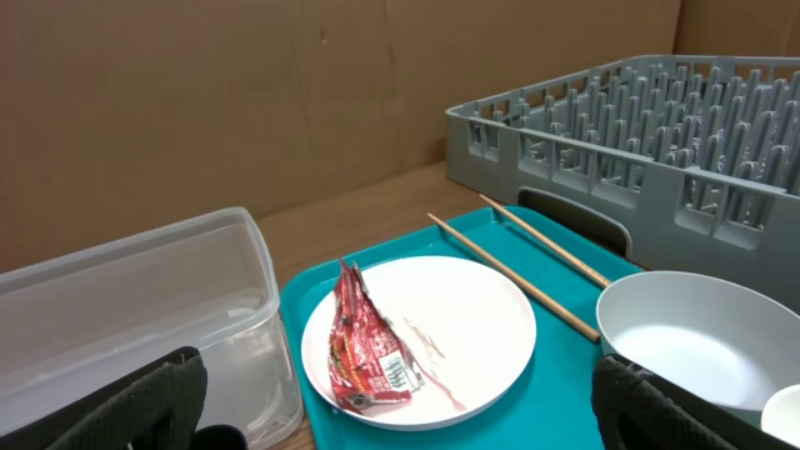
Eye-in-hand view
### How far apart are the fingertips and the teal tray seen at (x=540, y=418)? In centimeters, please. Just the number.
21.4

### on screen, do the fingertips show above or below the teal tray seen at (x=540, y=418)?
Above.

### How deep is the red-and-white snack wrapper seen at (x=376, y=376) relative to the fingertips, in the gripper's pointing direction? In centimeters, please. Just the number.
14.8

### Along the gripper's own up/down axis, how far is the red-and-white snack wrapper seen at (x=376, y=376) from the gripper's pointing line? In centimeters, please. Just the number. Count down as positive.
15.7

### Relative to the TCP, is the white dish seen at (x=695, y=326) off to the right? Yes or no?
Yes.

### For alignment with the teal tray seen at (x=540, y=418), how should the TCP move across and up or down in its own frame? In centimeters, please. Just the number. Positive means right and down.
9.2, 15.7

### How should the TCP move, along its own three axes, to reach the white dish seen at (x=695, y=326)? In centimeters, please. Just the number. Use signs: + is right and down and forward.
22.3, 13.0, 17.0

